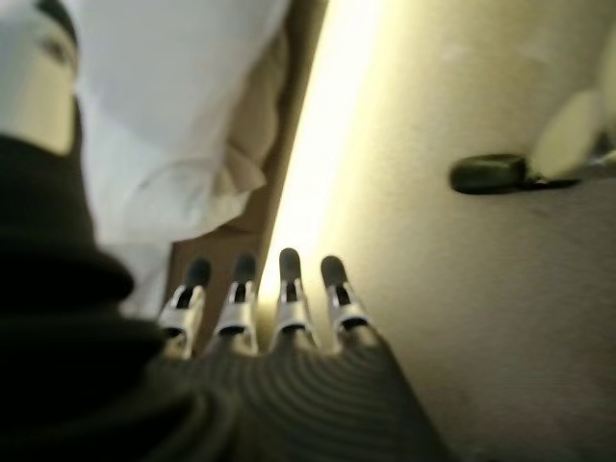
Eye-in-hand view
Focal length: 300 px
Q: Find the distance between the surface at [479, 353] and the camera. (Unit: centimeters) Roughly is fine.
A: 51 cm
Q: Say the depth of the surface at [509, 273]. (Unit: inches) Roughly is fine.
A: 19 in
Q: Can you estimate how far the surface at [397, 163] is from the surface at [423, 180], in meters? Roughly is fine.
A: 0.05 m
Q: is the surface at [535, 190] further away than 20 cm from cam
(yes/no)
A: yes
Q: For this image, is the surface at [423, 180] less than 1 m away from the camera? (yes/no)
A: yes
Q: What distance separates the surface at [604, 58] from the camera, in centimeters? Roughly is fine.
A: 41 cm
